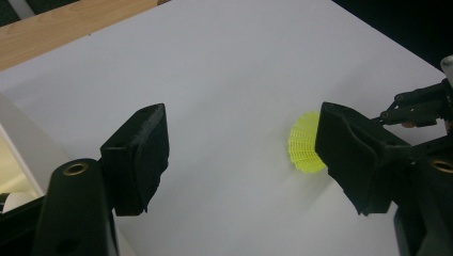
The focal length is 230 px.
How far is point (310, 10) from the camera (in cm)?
43.4
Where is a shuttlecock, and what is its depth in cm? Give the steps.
Location: (305, 144)
Edges: (301, 115), (308, 172)
Apparent size = sqrt((308 - 301)^2 + (172 - 115)^2) = 57 px
True size: about 6.6 cm
Depth = focal length * true size / apparent size = 230 * 6.6 / 57 = 26.6 cm
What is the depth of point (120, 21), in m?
0.342
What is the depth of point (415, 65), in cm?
40.7
